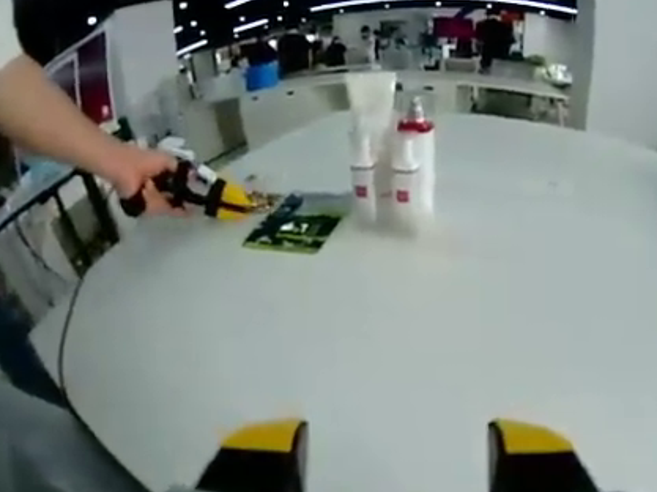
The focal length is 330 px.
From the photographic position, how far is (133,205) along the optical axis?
0.393 m

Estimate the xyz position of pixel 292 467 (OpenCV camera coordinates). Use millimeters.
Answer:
(-13, 61, 77)

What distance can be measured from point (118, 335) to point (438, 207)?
1.456 feet

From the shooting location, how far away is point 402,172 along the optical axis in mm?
344

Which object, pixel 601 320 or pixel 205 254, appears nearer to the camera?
pixel 601 320

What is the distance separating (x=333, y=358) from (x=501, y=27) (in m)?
4.332

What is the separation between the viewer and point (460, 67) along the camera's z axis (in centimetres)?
308.2

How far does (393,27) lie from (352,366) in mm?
5921

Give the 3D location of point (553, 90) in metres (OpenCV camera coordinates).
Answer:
(1.677, -1.296, 1.943)

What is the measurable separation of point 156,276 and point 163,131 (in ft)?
13.797

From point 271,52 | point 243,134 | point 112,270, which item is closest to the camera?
point 112,270

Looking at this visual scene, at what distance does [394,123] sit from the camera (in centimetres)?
35.8

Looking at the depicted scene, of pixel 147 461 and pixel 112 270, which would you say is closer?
pixel 147 461

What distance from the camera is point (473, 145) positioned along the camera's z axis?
66.8 centimetres

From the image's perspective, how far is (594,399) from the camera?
0.538ft

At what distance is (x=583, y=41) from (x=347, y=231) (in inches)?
109.01

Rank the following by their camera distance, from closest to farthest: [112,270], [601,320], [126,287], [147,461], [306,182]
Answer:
[147,461]
[601,320]
[126,287]
[112,270]
[306,182]

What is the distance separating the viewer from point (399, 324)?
0.893 feet

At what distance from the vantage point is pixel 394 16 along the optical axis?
14.967 ft

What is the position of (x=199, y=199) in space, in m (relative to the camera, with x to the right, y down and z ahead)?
(-0.190, -0.069, 0.453)

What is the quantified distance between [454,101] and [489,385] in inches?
91.32

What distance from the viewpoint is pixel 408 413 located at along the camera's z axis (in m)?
0.200
